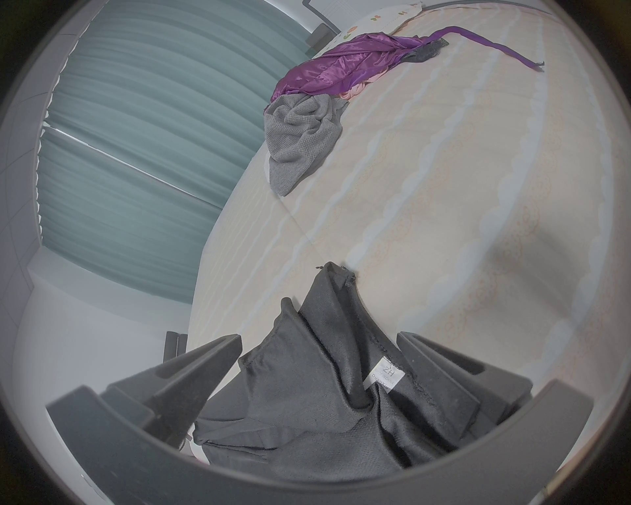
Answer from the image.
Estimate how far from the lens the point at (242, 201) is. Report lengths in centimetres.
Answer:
Around 66.3 centimetres.
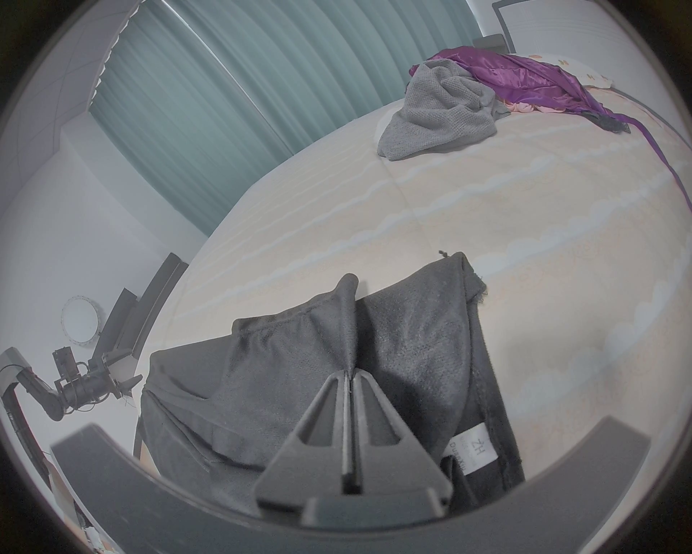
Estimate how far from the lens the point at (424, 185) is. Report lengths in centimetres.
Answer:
Around 17.6 centimetres.
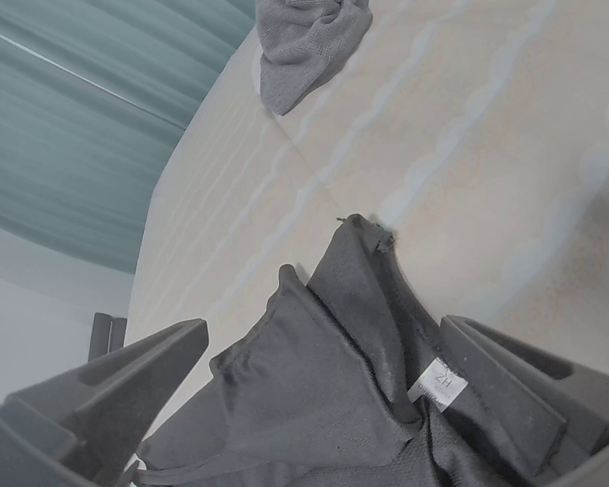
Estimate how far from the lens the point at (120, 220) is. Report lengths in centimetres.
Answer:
Around 188.5 centimetres.
